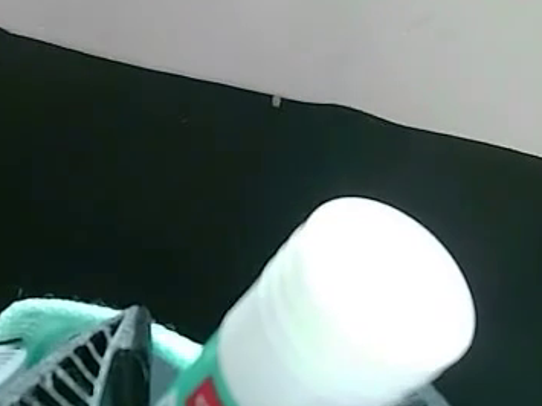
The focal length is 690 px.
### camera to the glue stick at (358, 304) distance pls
~7.6 cm

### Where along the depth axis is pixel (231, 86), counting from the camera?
~48.5 cm

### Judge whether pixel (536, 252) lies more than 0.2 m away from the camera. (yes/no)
yes

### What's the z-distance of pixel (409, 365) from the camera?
~7.7 cm

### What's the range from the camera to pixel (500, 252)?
~36.7 cm

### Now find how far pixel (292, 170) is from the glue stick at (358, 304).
~35.1 cm

